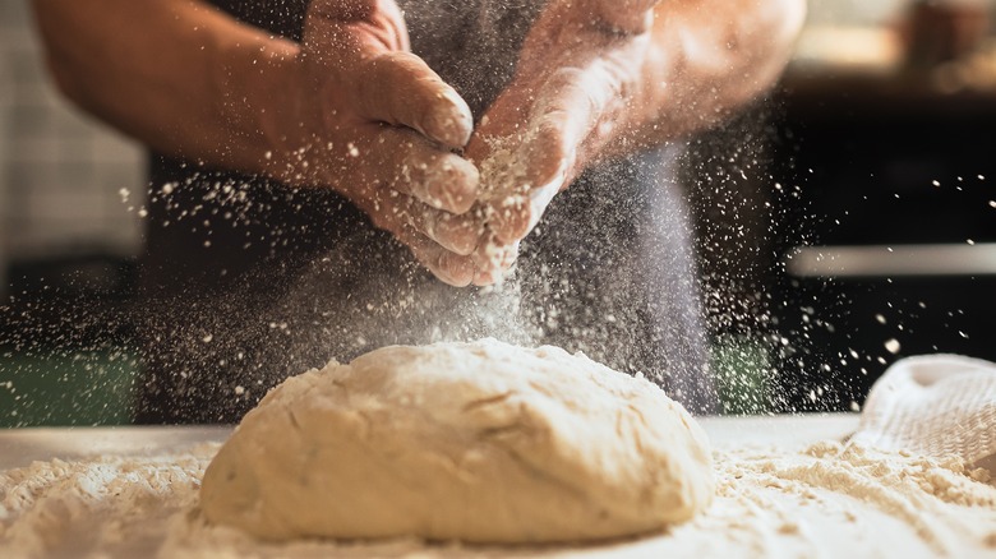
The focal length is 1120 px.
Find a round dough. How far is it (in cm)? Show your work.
Location: (461, 451)
Edge pixels: (212, 462), (706, 447)
Size in the image = √((706 − 212)² + (462 − 447)²) = 494 px
True size ≈ 24.0 cm
Distance from the camera = focal length × true size ÷ size in the image = 1120 × 24.0 ÷ 494 = 54.4 cm
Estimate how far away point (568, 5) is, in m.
0.775
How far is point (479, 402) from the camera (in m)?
0.550
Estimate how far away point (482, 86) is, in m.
0.783
